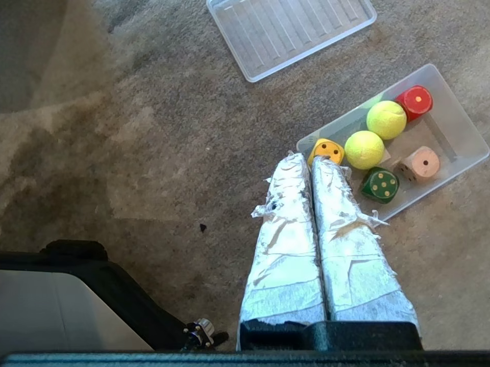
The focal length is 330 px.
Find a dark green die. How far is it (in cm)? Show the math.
Location: (380, 186)
Opposite edges: (364, 178), (396, 192)
Size in the image = sqrt((396 - 364)^2 + (192 - 178)^2) = 35 px
Physical size: about 5.7 cm
Depth = focal length * physical size / size in the image = 330 * 5.7 / 35 = 53.7 cm
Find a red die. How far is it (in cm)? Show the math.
Location: (416, 101)
Opposite edges: (404, 109), (429, 93)
Size in the image = sqrt((429 - 404)^2 + (109 - 93)^2) = 30 px
Physical size: about 5.1 cm
Depth = focal length * physical size / size in the image = 330 * 5.1 / 30 = 56.1 cm
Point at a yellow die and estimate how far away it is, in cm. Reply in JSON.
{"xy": [334, 148], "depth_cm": 54.7}
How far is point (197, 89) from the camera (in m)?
0.608
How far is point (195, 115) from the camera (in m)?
0.604
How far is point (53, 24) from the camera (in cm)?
61.7
